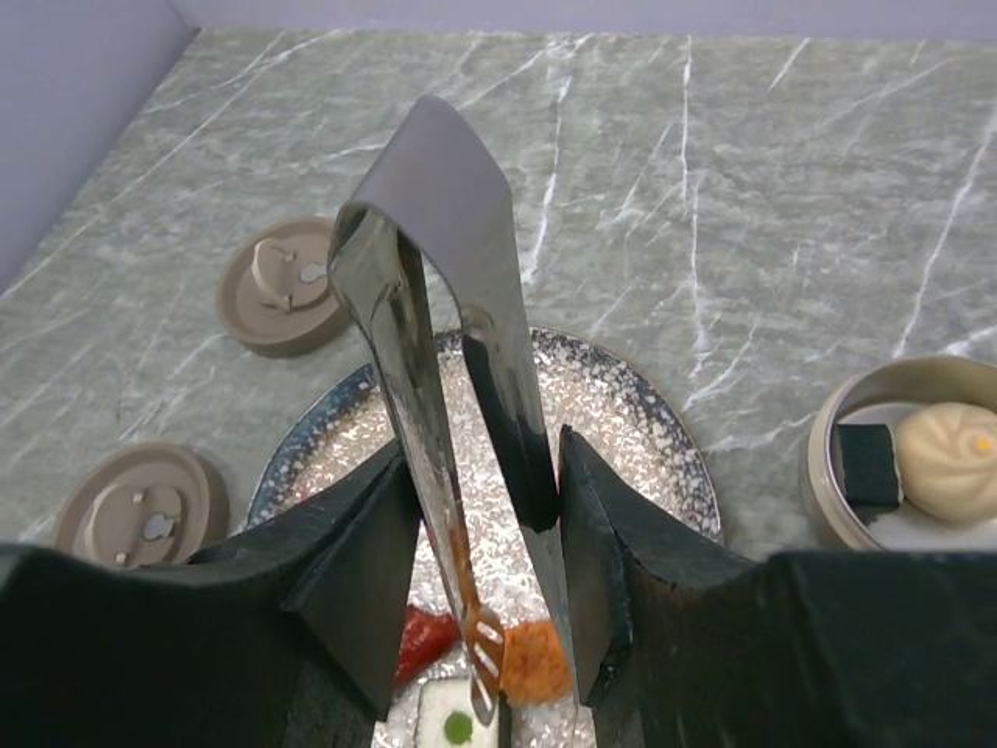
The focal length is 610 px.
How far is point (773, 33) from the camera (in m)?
0.493
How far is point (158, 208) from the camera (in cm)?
55.2
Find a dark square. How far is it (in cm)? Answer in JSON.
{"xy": [865, 465], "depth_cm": 28.3}
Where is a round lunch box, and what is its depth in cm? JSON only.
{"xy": [826, 429], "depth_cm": 29.0}
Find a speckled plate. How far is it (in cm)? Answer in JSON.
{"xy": [656, 421], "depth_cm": 34.7}
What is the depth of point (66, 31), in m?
0.586
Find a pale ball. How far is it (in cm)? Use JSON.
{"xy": [954, 458], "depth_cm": 28.4}
